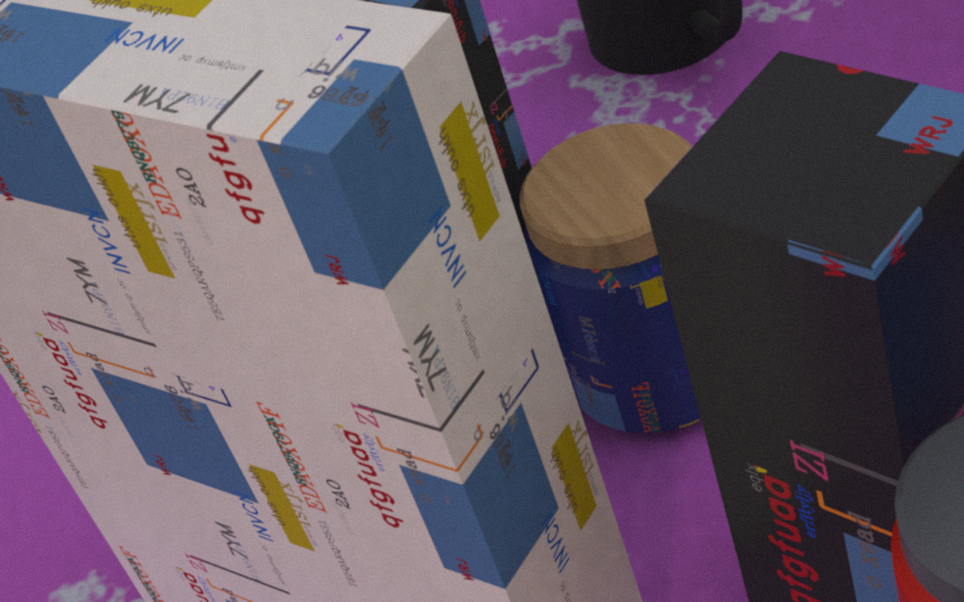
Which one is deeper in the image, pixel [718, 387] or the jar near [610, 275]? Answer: the jar near [610, 275]
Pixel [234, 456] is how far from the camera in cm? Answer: roughly 54.5 cm
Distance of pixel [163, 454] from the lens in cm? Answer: roughly 57.3 cm
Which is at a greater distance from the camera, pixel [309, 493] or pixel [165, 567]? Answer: pixel [165, 567]
